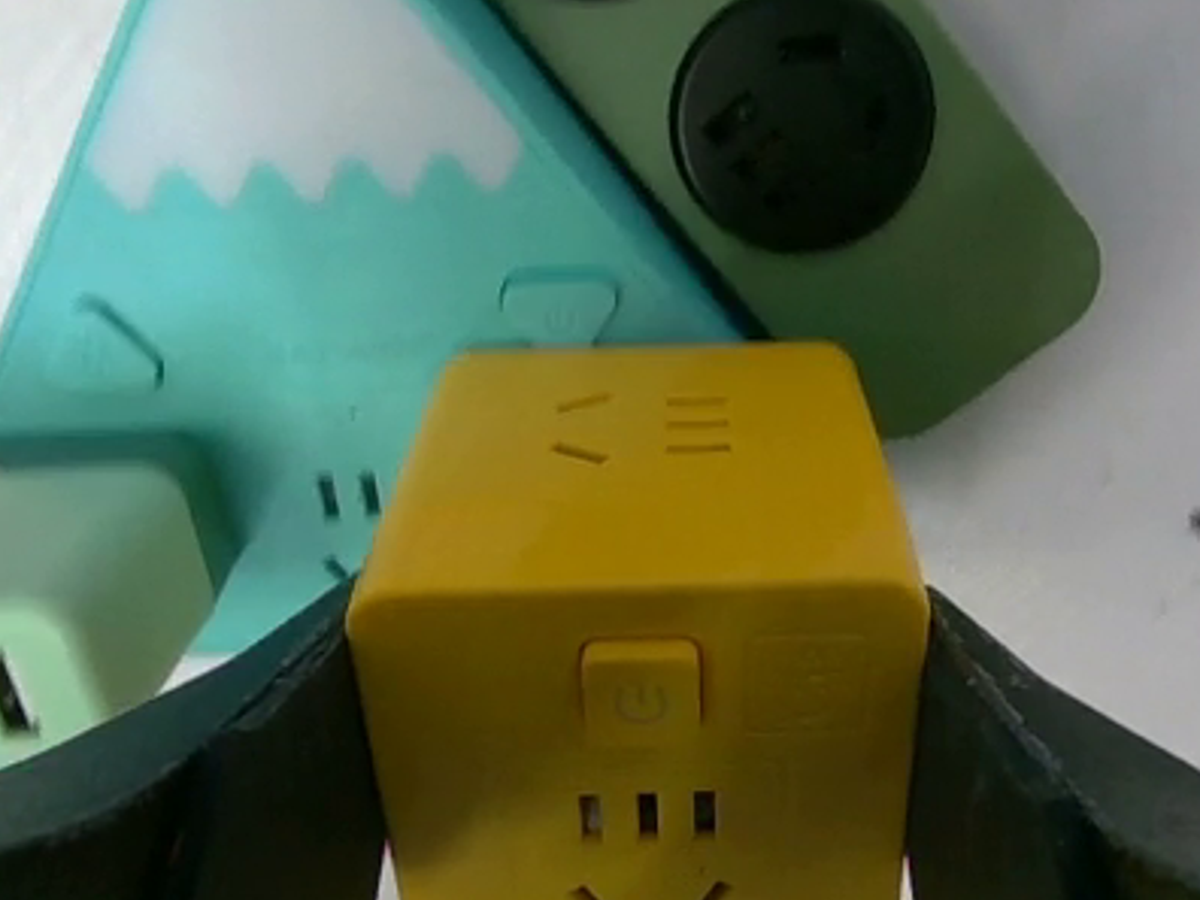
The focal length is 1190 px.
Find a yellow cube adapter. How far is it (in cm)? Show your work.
Location: (640, 607)
Edges: (360, 670), (923, 651)
Size in pixels = sqrt((923 - 360)^2 + (670 - 651)^2) = 563 px
Physical size ≈ 5.6 cm
Distance from the camera = focal length * physical size / size in pixels = 1190 * 5.6 / 563 = 11.8 cm
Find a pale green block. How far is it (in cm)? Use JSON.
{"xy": [68, 571], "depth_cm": 14.0}
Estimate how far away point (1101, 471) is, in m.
0.210
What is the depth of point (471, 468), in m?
0.134
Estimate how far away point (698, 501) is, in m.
0.126
